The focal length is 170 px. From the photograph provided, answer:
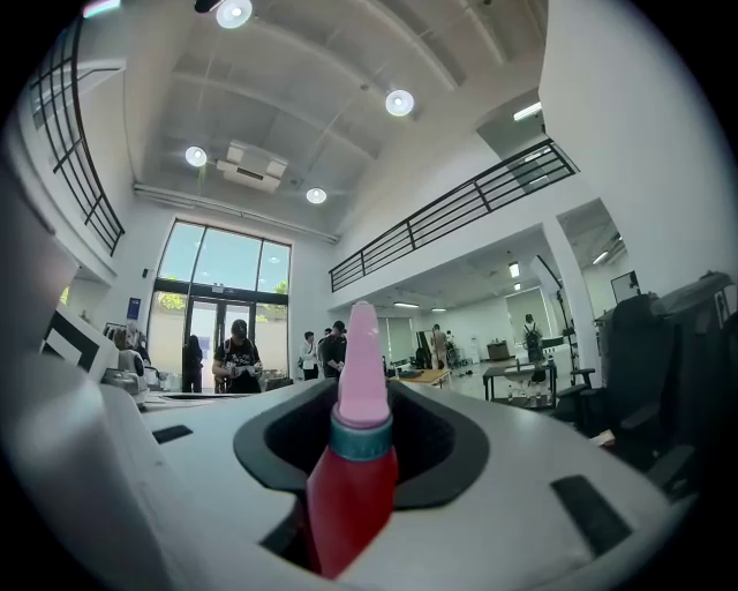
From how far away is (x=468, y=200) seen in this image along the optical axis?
2.108m

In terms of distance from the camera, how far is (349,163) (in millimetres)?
3480

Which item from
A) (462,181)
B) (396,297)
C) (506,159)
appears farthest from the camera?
(396,297)

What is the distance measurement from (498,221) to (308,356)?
3.938 metres

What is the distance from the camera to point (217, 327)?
9.214 ft

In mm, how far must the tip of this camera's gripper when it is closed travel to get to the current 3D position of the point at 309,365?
3729

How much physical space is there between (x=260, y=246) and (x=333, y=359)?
10.970 ft

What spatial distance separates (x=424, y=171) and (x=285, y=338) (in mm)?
4468

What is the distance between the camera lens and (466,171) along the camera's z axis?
215.1 cm

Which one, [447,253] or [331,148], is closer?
[447,253]

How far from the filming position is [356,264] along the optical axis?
153.50 inches

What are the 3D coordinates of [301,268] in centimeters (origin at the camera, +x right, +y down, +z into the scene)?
(-162.3, -67.6, 417.0)

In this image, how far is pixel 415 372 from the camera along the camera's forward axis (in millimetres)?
2796

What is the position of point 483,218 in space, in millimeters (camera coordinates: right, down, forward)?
(1444, -945, 1808)

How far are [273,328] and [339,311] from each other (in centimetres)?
168.6

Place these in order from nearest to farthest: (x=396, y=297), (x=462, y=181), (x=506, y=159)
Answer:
(x=506, y=159), (x=462, y=181), (x=396, y=297)

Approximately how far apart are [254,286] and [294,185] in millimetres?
2651

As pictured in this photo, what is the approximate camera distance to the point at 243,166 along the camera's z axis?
219.6 centimetres

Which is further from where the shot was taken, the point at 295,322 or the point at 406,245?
the point at 295,322

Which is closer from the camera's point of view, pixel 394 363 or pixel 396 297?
pixel 396 297

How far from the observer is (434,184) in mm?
2581

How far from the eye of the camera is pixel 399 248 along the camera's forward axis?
2934 mm

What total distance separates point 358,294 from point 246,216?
314.2 cm

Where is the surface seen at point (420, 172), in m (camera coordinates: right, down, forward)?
(1.006, -2.301, 2.790)

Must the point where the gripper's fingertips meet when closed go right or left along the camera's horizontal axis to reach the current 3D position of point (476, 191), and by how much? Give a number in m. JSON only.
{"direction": "right", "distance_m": 1.565}

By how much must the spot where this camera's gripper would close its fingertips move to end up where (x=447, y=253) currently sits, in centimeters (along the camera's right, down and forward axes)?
(109.4, -61.5, 206.0)

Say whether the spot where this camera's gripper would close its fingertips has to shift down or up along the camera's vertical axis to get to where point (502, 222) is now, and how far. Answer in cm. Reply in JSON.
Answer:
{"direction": "up", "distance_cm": 90.8}
